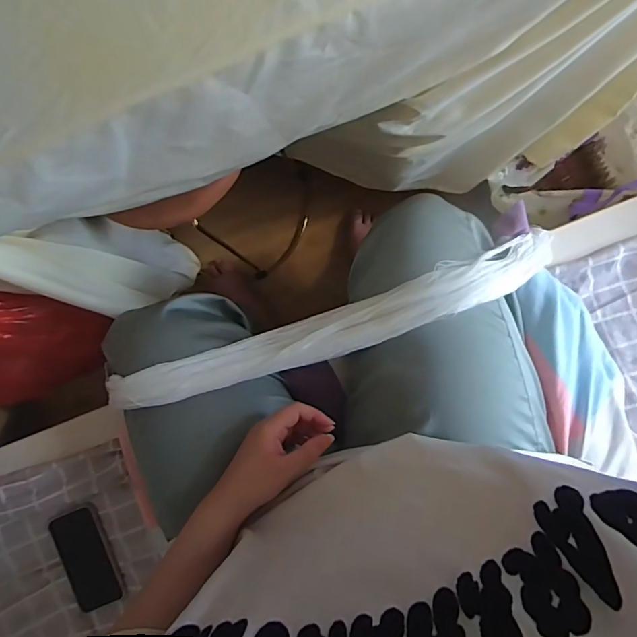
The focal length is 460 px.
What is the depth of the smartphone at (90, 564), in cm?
67.8
